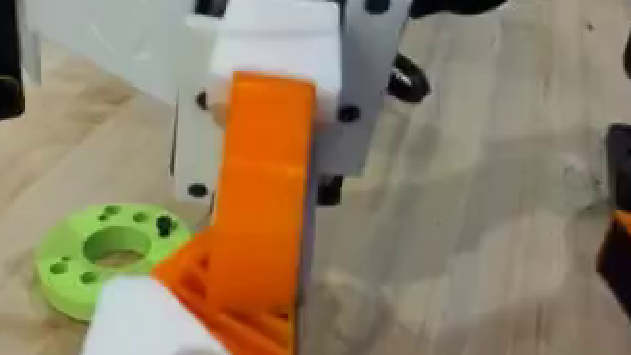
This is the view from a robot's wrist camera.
[request] Quick one: depth of the holder at (74, 276), in inches? Use a full sentence.
[reply] The holder at (74, 276) appears at a camera distance of 14.6 in.
[request] what's the gap in depth from pixel (282, 344) to pixel (164, 81)
I need it in inches. Use a full sentence.
[reply] Compared with pixel (282, 344), pixel (164, 81) is farther from the lens by 4.6 in.
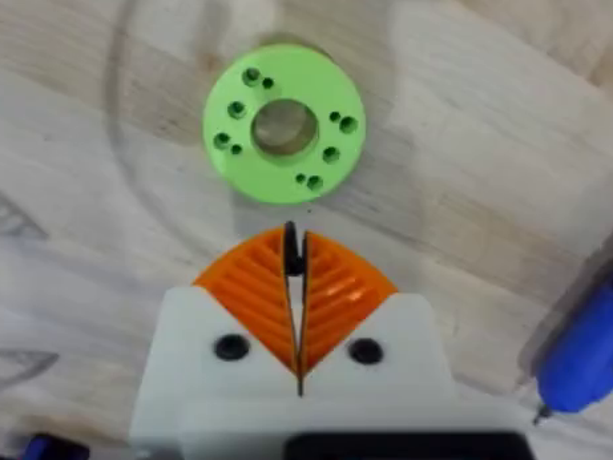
[request] Quick one: depth of pixel (57, 435), in inches? Use a full sentence.
[reply] Pixel (57, 435) appears at a camera distance of 15.2 in.
